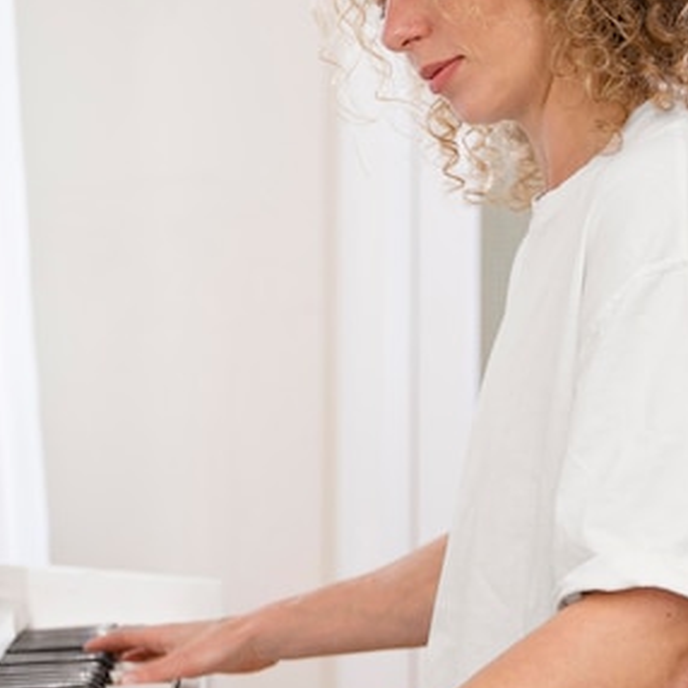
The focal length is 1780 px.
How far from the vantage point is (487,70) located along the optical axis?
1.38 meters

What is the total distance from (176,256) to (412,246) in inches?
17.1

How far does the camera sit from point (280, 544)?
325cm

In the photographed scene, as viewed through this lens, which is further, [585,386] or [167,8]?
[167,8]

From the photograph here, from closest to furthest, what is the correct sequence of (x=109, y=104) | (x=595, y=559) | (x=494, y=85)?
(x=595, y=559) < (x=494, y=85) < (x=109, y=104)

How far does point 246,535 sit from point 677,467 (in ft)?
7.14

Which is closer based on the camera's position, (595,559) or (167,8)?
(595,559)

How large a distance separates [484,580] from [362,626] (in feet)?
1.58

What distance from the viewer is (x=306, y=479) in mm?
3262

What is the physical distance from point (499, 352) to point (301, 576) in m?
1.92

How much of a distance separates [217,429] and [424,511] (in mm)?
406

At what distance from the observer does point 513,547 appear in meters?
1.32

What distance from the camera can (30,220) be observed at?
10.5 ft

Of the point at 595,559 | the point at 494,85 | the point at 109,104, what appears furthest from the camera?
the point at 109,104

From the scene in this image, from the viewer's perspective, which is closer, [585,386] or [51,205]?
[585,386]

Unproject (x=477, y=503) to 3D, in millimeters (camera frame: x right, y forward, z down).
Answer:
(99, 1348, 119)

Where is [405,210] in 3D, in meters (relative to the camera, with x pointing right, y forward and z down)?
(0.11, 3.28, -0.24)

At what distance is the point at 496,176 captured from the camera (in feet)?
5.78

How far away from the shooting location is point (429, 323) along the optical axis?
3.30 meters

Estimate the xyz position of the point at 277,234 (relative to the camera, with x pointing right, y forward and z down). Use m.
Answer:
(-0.12, 3.24, -0.20)

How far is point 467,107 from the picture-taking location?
1.40 m

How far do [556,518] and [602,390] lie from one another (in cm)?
9

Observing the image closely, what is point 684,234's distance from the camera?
1.17 meters
